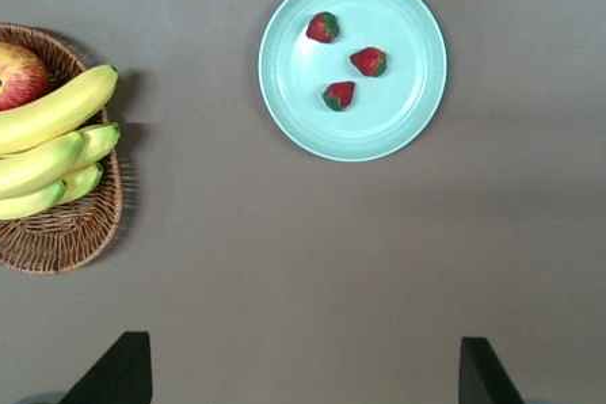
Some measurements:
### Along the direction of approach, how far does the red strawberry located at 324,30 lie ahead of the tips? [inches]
15.3 in

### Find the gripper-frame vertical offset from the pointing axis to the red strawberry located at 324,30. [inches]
6.7 in up

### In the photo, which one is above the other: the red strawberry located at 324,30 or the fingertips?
the red strawberry located at 324,30

